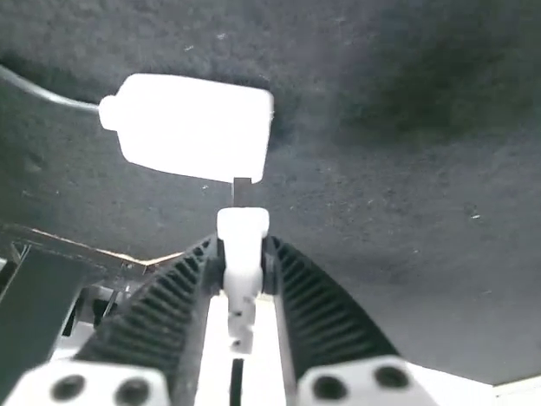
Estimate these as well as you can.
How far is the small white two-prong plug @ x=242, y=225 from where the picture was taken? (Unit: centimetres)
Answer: The camera is 12.1 cm from the small white two-prong plug @ x=242, y=225.
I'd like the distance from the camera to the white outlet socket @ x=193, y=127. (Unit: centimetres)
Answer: 12.7 cm or so.
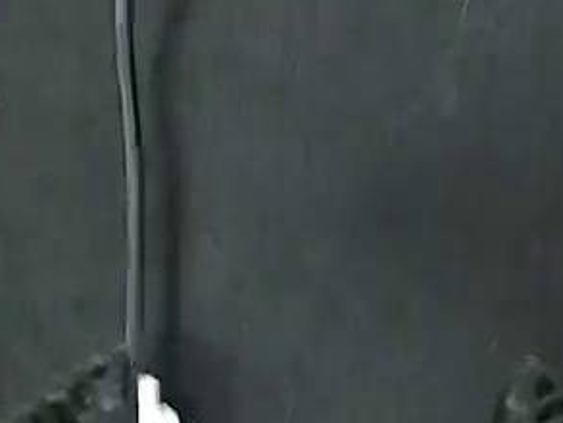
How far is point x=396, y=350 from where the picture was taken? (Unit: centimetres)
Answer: The camera is 20.1 cm from point x=396, y=350.
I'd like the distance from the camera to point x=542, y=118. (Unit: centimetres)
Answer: 20.0 cm or so.
